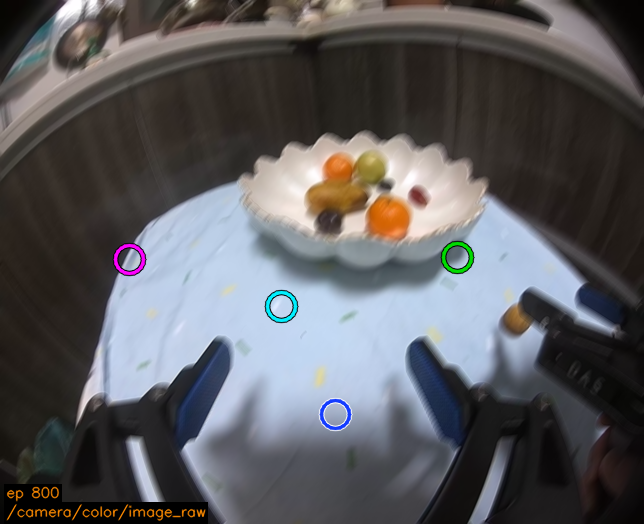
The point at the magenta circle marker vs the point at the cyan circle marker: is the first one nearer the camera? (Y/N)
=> N
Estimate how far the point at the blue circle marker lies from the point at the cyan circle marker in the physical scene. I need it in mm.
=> 106 mm
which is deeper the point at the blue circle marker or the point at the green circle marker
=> The point at the green circle marker
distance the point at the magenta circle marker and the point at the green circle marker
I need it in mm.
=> 419 mm
